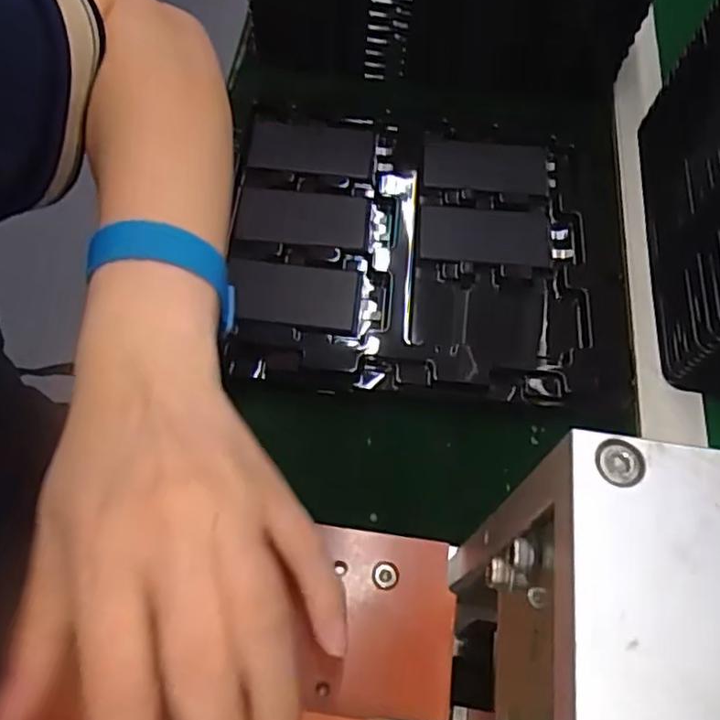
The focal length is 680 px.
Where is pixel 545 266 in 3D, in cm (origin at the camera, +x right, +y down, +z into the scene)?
(11.8, -5.9, 42.9)

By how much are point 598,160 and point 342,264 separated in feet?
0.650

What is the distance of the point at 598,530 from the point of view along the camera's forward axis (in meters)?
0.132

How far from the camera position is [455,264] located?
42.4 cm

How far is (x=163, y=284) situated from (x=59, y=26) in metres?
0.129

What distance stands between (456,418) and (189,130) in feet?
0.693

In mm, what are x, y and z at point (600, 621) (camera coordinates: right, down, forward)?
(44, 47, 125)

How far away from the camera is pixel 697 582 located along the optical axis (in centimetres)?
12.8

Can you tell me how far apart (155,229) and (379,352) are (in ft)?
0.522

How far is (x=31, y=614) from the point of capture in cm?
21.3

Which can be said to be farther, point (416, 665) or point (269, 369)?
point (269, 369)

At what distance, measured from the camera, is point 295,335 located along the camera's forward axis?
39.1cm

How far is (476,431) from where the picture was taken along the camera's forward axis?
15.44 inches

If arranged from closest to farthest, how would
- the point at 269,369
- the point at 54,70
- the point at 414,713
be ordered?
the point at 414,713 < the point at 54,70 < the point at 269,369

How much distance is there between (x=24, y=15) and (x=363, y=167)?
22.4cm

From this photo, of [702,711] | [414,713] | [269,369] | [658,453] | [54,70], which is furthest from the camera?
[269,369]

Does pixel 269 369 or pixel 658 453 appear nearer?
pixel 658 453

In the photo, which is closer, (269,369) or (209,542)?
(209,542)

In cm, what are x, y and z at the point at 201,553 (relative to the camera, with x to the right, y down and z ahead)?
(-4.6, 5.6, 20.0)

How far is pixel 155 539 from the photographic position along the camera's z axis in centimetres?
20.0

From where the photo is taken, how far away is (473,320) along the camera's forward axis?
42.6 cm

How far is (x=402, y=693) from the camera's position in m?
0.233

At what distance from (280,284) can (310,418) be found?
5.13 inches
